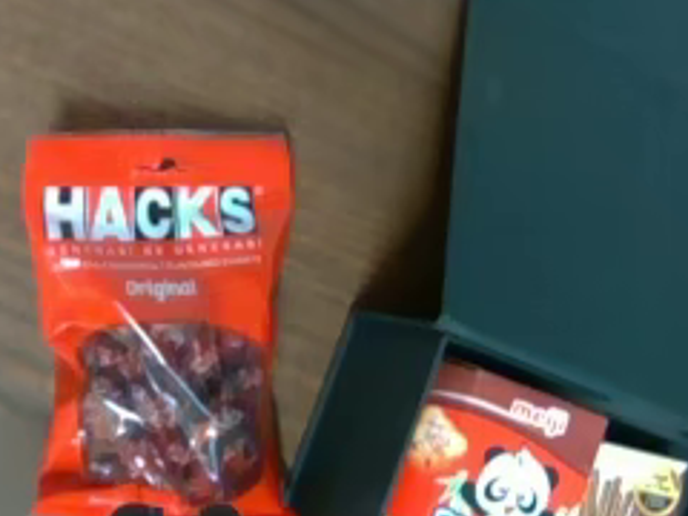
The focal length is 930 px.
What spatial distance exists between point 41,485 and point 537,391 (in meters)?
0.19

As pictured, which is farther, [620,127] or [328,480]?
[620,127]

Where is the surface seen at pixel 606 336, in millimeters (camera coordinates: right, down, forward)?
(99, 30, 389)

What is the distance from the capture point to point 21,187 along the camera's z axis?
0.37m

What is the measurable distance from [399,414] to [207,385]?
0.07 meters

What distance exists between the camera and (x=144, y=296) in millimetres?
361

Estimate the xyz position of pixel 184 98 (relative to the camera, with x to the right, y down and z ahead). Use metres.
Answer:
(-0.070, -0.069, 0.398)

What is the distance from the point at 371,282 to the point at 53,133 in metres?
0.16

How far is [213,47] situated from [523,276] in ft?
0.53

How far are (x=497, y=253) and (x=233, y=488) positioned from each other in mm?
139

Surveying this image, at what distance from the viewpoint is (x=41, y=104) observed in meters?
0.38

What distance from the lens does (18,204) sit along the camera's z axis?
372mm

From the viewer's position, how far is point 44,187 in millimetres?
347

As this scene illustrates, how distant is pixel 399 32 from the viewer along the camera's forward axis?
435mm

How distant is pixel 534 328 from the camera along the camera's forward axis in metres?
0.37

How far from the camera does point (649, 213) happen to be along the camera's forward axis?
434mm

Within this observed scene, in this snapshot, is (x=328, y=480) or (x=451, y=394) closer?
(x=451, y=394)

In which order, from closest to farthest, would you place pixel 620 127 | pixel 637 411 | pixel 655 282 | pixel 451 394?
1. pixel 451 394
2. pixel 637 411
3. pixel 655 282
4. pixel 620 127

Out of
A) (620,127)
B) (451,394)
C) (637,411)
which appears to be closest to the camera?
(451,394)

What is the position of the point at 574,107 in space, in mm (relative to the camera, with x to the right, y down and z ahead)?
(100, -68, 439)

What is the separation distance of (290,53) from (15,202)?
0.454 ft

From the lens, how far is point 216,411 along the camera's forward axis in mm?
367

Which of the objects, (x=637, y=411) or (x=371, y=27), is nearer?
(x=637, y=411)
